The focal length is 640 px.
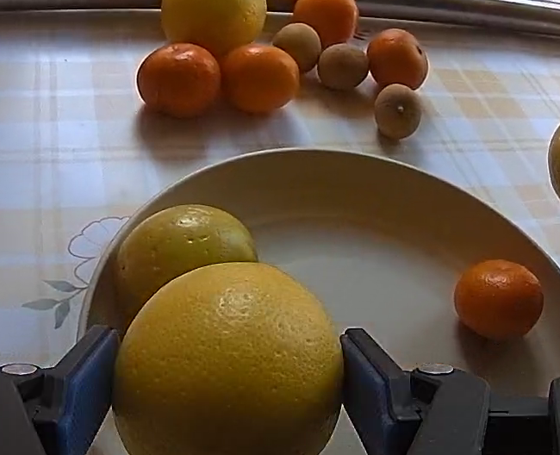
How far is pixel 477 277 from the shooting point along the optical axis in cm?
24.3

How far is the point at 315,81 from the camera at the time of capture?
1.170ft

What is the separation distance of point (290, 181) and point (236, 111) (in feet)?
0.231

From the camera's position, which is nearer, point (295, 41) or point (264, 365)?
point (264, 365)

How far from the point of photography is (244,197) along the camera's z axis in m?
0.258

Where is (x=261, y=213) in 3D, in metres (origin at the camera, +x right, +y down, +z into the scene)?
(-0.008, -0.006, 0.263)

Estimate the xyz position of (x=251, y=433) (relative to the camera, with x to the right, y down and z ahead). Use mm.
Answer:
(-5, 38, 114)

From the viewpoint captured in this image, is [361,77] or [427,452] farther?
[361,77]

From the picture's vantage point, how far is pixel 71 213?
0.253 m

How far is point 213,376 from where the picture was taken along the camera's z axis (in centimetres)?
11.4

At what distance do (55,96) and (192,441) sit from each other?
23.2 cm

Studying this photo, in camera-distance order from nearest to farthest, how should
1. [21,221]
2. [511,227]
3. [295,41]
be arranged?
[21,221], [511,227], [295,41]

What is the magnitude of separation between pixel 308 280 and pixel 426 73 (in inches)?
6.50

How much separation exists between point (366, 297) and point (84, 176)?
13.0 centimetres

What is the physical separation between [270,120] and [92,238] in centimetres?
11.8

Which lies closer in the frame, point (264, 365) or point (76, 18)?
point (264, 365)

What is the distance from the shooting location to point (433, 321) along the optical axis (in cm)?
25.4

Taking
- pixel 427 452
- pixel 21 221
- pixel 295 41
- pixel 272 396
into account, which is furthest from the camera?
pixel 295 41

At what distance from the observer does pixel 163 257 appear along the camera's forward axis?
0.616ft

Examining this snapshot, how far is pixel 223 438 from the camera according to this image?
0.371 feet

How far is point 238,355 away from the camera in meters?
0.116

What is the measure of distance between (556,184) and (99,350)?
0.628 ft

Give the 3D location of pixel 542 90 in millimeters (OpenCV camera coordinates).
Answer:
(182, -91, 410)
